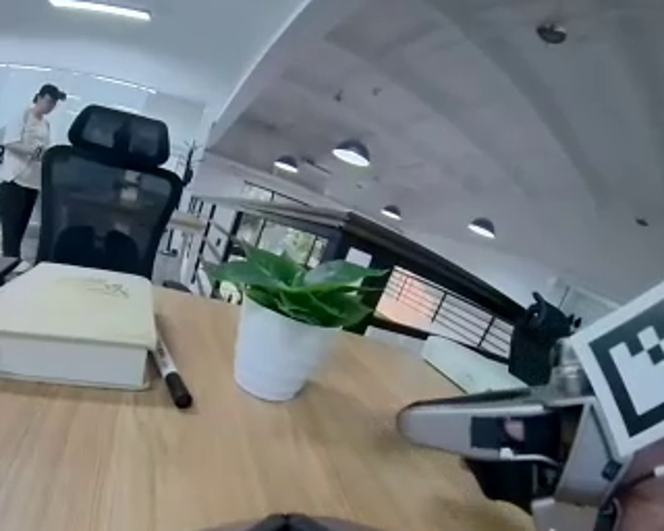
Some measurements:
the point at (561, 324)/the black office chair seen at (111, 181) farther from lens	The point at (561, 324).
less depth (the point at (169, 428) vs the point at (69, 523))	The point at (69, 523).
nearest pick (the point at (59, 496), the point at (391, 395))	The point at (59, 496).
